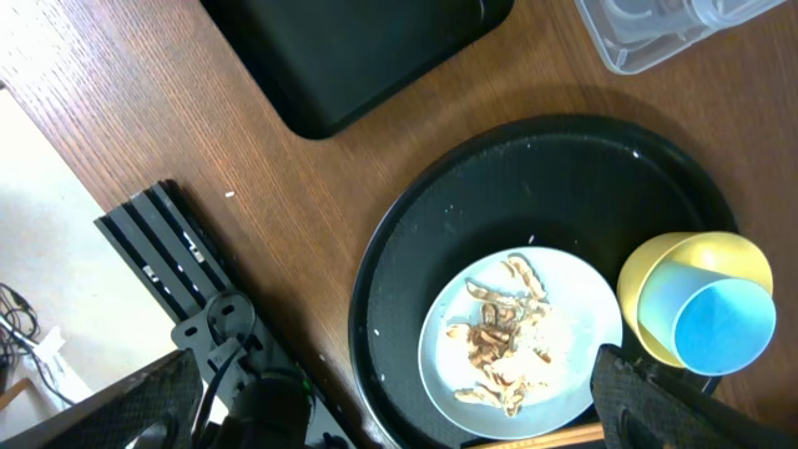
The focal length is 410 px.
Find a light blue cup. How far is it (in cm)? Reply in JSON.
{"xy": [707, 311], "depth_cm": 33.2}
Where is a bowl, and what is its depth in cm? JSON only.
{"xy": [580, 297], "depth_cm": 37.1}
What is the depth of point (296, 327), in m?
0.359
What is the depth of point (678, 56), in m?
0.341
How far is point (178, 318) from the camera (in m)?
0.324
